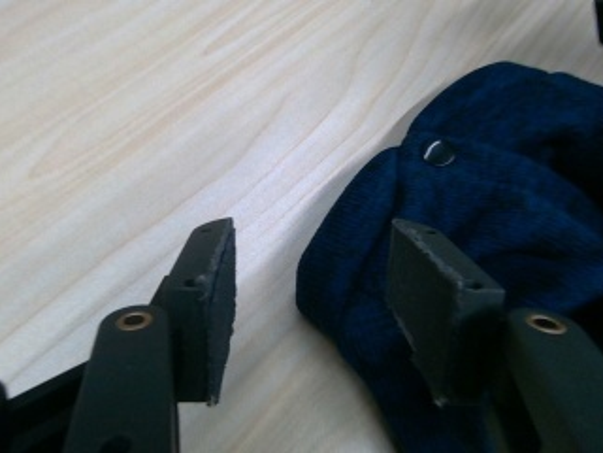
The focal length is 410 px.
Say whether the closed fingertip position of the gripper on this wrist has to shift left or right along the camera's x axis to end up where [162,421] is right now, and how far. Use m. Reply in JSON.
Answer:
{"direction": "left", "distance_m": 0.019}

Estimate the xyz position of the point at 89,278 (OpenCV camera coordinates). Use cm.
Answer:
(-7.9, 1.9, 14.7)

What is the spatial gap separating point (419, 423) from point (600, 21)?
16.4 centimetres

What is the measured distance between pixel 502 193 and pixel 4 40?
232mm

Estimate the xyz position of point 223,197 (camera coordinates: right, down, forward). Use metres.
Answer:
(-0.033, -0.012, 0.169)

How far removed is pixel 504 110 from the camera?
17.7 cm

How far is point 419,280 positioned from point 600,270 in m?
0.057

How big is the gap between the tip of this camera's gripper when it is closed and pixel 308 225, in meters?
0.055

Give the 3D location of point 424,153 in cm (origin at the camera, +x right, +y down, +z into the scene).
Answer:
(4.6, -2.7, 15.7)

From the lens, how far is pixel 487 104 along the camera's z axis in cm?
18.1

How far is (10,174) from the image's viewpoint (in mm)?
160

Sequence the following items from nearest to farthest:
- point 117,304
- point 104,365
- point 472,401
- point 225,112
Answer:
1. point 104,365
2. point 472,401
3. point 117,304
4. point 225,112

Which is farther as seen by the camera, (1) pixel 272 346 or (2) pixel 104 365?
(1) pixel 272 346

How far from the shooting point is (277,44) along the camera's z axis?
21.1 centimetres

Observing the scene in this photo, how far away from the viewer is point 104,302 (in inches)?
5.67

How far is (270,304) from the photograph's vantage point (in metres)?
0.152

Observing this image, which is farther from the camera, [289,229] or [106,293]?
[289,229]

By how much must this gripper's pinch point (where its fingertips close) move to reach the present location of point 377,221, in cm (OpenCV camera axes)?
(2.3, -0.9, 2.7)

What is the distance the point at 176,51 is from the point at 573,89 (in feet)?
0.598

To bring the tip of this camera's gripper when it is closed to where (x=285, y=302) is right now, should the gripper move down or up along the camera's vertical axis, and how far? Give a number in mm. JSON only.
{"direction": "down", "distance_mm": 21}

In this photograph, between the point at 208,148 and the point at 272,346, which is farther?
the point at 208,148

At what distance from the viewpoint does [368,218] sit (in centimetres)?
14.1

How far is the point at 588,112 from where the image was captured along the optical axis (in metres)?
0.176

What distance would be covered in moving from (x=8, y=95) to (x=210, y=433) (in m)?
0.169

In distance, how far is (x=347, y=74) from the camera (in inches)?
8.20

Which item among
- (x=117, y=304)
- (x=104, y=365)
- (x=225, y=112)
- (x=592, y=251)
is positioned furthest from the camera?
(x=225, y=112)

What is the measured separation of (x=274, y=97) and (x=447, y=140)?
0.083 meters
